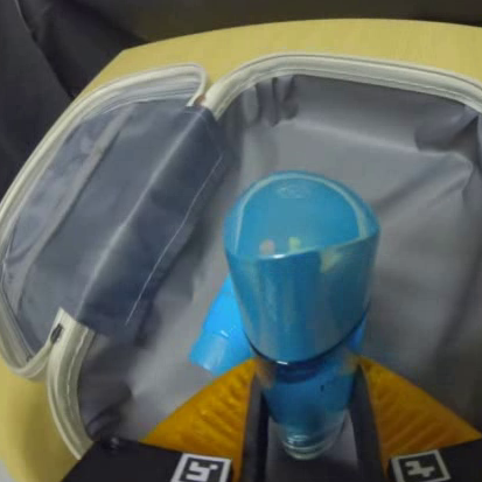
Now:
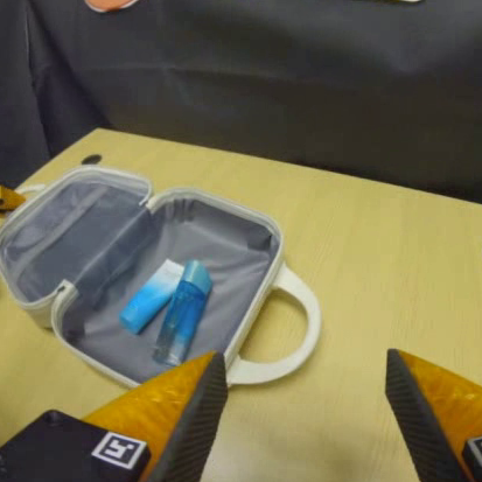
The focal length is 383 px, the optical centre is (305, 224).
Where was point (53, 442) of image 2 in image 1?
on the gripper
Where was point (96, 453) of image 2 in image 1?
on the gripper
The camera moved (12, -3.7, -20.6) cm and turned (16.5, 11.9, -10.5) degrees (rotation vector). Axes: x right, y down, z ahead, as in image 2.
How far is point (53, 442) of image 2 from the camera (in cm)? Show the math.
Match in image 1: it moves with the camera, so can't triangulate
Depth ~ 6.6 cm
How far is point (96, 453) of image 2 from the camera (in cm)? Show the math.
Match in image 1: it moves with the camera, so can't triangulate
Depth ~ 6.7 cm
